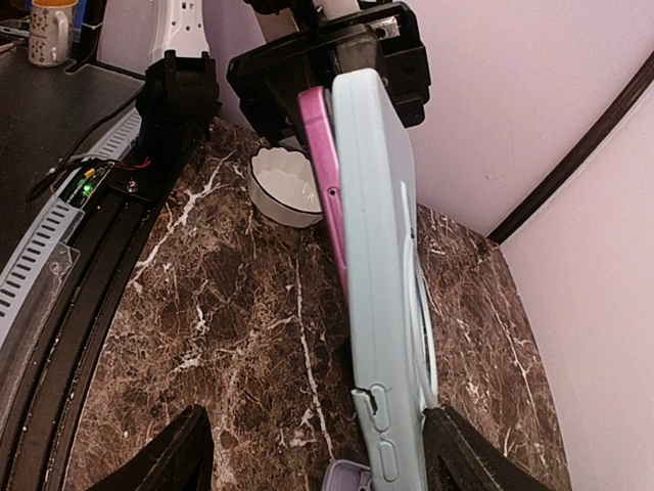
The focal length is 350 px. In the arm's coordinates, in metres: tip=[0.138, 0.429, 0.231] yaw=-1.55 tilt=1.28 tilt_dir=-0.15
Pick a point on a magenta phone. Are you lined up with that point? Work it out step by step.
Magenta phone: at (314, 99)
Where the gripper would land if it went straight down: (318, 424)
Error right in the picture ≈ -0.033 m
Error up in the picture ≈ 0.060 m
Picture right, in the arm's axes = (cos(yaw), sin(yaw)) = (cos(-1.55), sin(-1.55)) = (0.021, -1.000)
Picture up, in the arm's axes = (-sin(yaw), cos(yaw)) = (1.000, 0.021)
Move = error right × picture right + error up × picture up = -0.033 × (0.021, -1.000) + 0.060 × (1.000, 0.021) = (0.059, 0.034) m
Target = tip + move = (0.138, 0.429) + (0.059, 0.034) = (0.197, 0.463) m
Length of the move = √(0.059² + 0.034²) = 0.068 m
Lined up (within 0.02 m)? 0.068 ≥ 0.02, so no
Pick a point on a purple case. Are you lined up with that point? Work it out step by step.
Purple case: at (343, 476)
Where the gripper would land if it went straight down: (318, 424)
Error right in the picture ≈ 0.139 m
Error up in the picture ≈ 0.017 m, ignoring height (the point only appears below the landing spot because of the viewpoint)
Picture right, in the arm's axes = (cos(yaw), sin(yaw)) = (cos(-1.55), sin(-1.55)) = (0.021, -1.000)
Picture up, in the arm's axes = (-sin(yaw), cos(yaw)) = (1.000, 0.021)
Move = error right × picture right + error up × picture up = 0.139 × (0.021, -1.000) + 0.017 × (1.000, 0.021) = (0.020, -0.139) m
Target = tip + move = (0.138, 0.429) + (0.020, -0.139) = (0.158, 0.290) m
Length of the move = √(0.020² + (-0.139)²) = 0.140 m
Lined up (within 0.02 m)? 0.140 ≥ 0.02, so no
